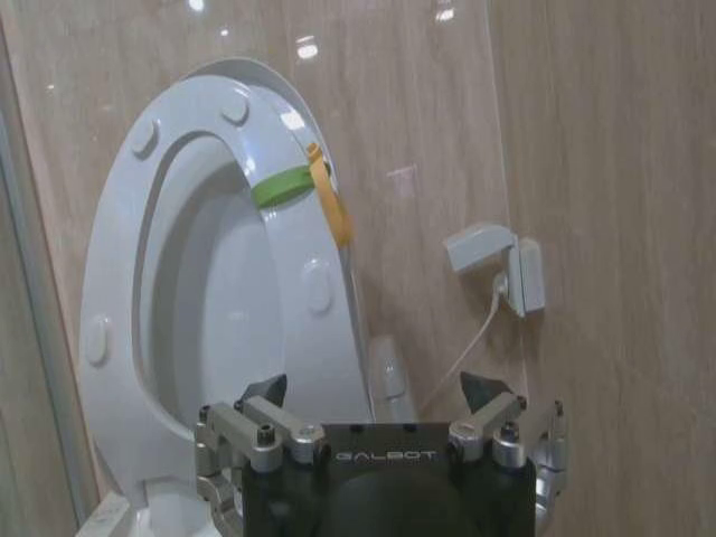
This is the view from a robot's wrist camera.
Which has the larger distance to the camera, the surface at (231, 137) or the surface at (441, 115)?
the surface at (441, 115)

Which has the larger distance to the camera, the surface at (558, 352) or the surface at (224, 100)?
the surface at (558, 352)

Which has the larger distance to the camera, the surface at (48, 291) or the surface at (110, 458)?
the surface at (48, 291)

Guess how far the surface at (359, 20) is from the lens.
approx. 0.692 m

Roughly how far is the surface at (359, 20) from the surface at (231, 137) in the actual scene?
approx. 0.392 m

Checking: how far is the surface at (110, 458) from the surface at (441, 115)?
approx. 0.666 m

